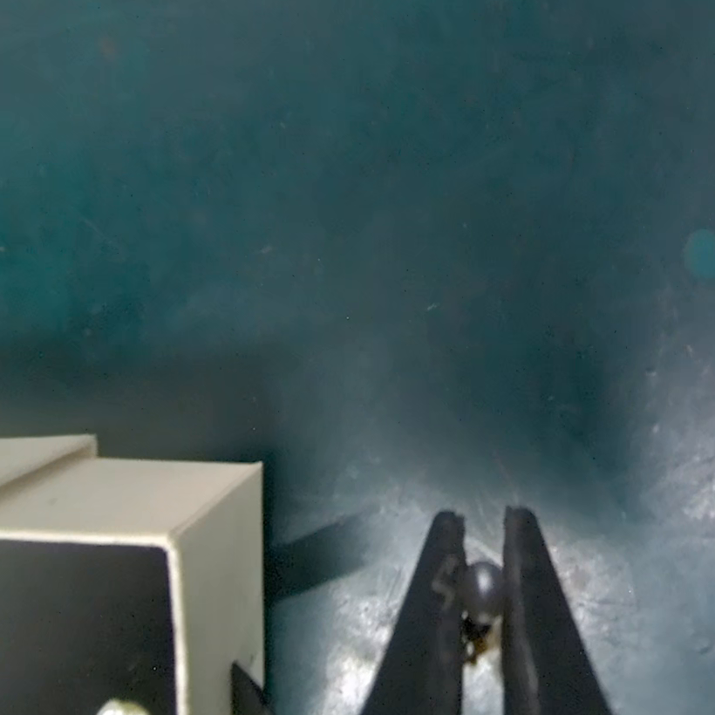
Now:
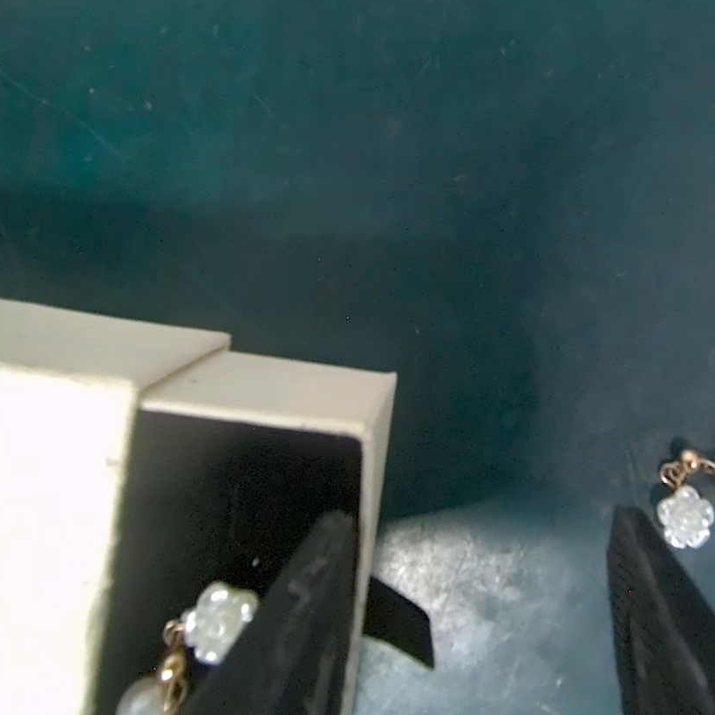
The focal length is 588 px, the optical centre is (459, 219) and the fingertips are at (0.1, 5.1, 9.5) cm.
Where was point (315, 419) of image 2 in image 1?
[125, 535]
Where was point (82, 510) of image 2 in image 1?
out of view
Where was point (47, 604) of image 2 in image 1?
out of view
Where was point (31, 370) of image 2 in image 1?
out of view
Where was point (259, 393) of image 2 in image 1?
[100, 507]
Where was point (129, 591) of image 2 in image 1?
out of view
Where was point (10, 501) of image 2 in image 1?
out of view
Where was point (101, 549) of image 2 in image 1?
out of view
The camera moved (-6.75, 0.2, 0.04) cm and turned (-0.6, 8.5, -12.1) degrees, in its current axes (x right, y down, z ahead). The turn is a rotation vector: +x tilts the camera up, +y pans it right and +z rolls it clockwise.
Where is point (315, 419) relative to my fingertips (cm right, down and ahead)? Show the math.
Match in image 1: (125, 535)
Lens distortion: small
With the camera's turn undone = (125, 535) rotated by (0.6, -8.5, 12.1) degrees = (-67, 468)
Parallax in x = -67 - 315 = -382 px
Pixels from centre = -67 - 459 = -526 px
Depth = (focal length * move right - pixels from centre * move ahead) / parallax = (588 * (-6.75) - (-526) * 0.04) / (-382) = (-3969 - (-21.04)) / (-382) = -3947.96 / (-382) = 10.3 cm
Right of the camera ≈ -2.5 cm
Down from the camera ≈ 3.3 cm
From the fingertips = (right, down, depth) - fingertips = (-2.5, 3.3, 10.3) - (0.1, 5.1, 9.5) = (-2.6, -1.8, 0.8) cm
Between the fingers? maybe
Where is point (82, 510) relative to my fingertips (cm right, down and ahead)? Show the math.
Match in image 1: out of view, so can't triangulate
Estimated depth ≈ 9.1 cm
Right of the camera ≈ -5.9 cm
Down from the camera ≈ 4.2 cm
From the fingertips = (right, down, depth) - fingertips = (-5.9, 4.2, 9.1) - (0.1, 5.1, 9.5) = (-6.0, -0.9, -0.4) cm
Between the fingers? no
